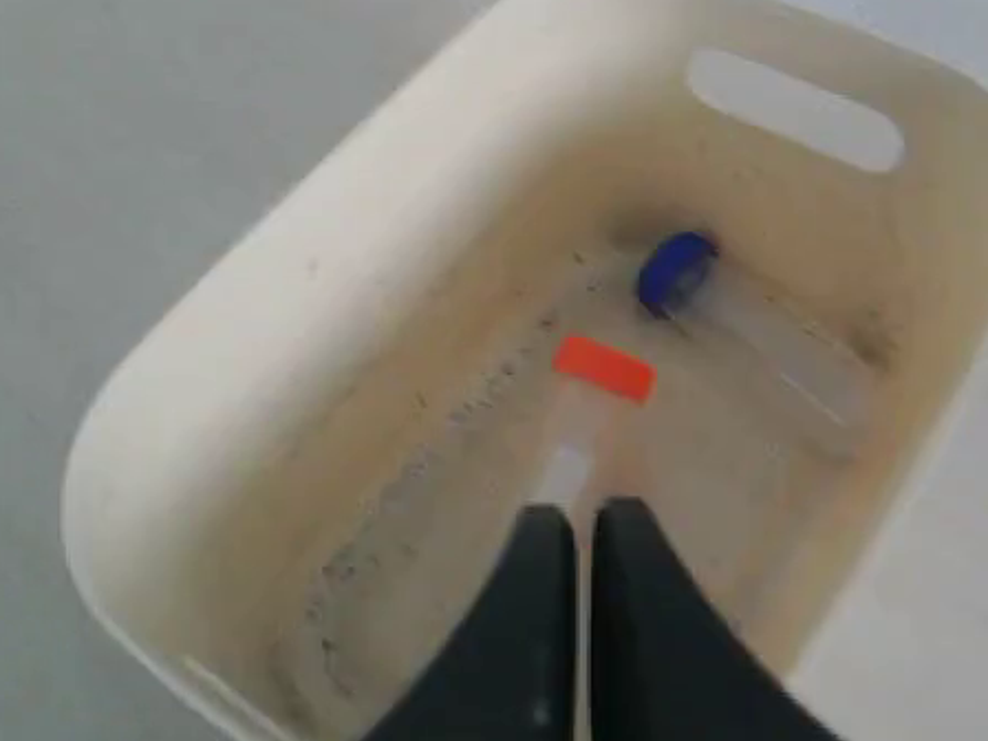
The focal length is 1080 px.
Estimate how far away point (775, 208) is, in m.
0.377
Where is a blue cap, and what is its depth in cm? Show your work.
Position in the image: (675, 270)
Edges: (646, 309), (705, 235)
Span in the image = √((705 - 646)² + (309 - 235)²) = 95 px
True span ≈ 3.6 cm
Distance from the camera = focal length · true span / span in the image = 1080 · 3.6 / 95 = 40.9 cm
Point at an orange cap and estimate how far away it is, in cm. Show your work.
Position in the image: (607, 371)
Edges: (556, 349), (653, 386)
Span in the image = √((653 - 556)² + (386 - 349)²) = 104 px
True span ≈ 4.0 cm
Distance from the camera = focal length · true span / span in the image = 1080 · 4.0 / 104 = 41.5 cm
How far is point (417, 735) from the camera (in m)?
0.073
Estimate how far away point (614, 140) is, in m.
0.368
